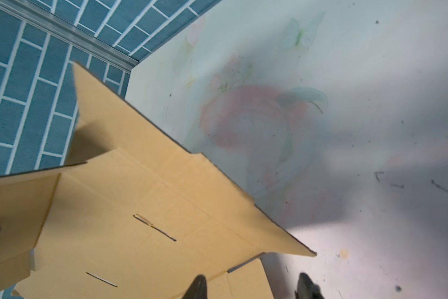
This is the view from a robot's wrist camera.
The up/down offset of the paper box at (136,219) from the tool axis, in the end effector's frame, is 30 millimetres down.
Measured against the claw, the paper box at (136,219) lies left.
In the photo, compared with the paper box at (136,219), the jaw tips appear lower.
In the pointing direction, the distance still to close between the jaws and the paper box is 75 millimetres.
